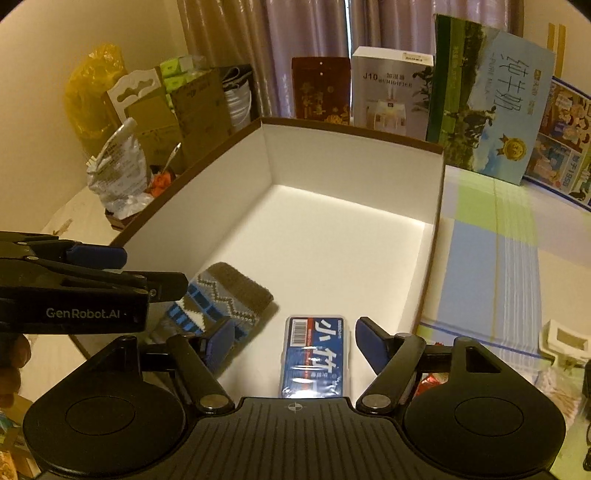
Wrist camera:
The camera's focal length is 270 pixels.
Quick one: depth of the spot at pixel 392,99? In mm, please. 388 mm
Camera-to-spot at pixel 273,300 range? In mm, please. 273 mm
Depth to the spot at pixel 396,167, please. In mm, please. 305 mm
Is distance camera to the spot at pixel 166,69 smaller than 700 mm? No
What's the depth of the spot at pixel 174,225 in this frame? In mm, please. 273 mm
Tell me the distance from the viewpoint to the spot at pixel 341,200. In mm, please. 386 mm
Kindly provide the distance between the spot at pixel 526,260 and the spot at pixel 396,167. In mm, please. 227 mm
